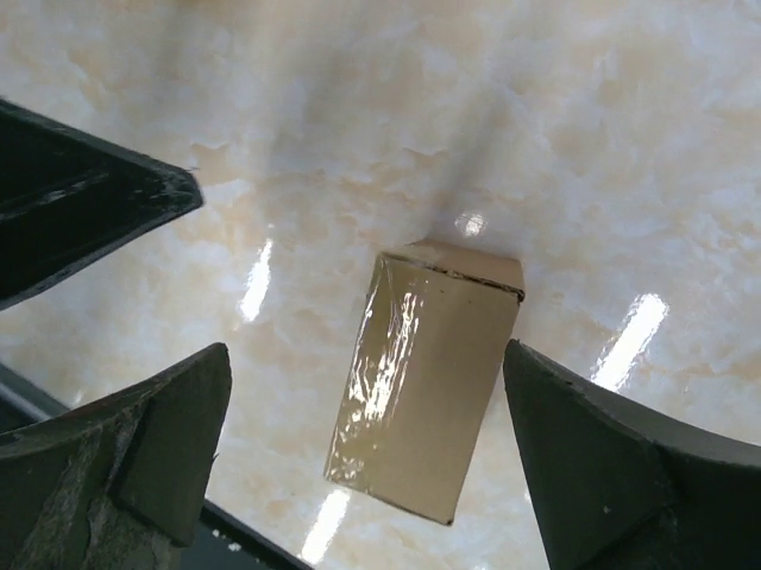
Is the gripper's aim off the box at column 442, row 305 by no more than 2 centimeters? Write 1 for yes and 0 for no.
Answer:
0
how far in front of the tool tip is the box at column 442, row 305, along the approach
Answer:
Along where the gripper points, the separation between its tips and the box at column 442, row 305 is 1.3 inches.
